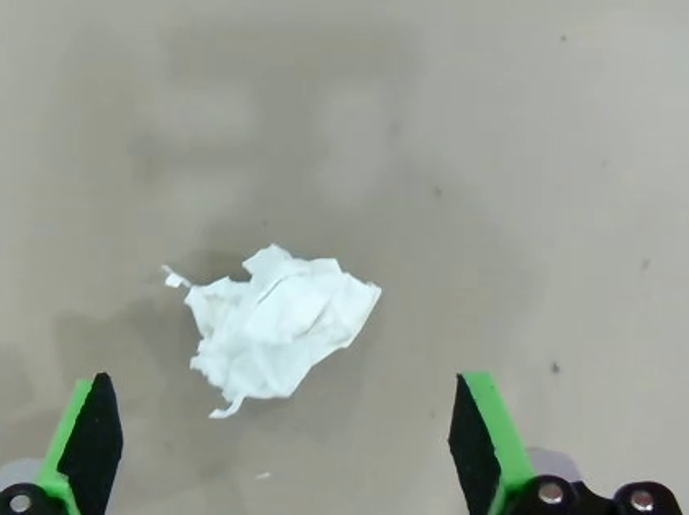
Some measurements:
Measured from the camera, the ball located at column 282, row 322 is 16.2 cm away.
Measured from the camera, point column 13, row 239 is 17.7 cm away.
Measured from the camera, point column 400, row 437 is 20.9 cm away.
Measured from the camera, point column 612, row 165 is 19.8 cm away.
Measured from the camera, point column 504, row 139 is 19.1 cm away.
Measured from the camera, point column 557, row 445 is 22.0 cm away.
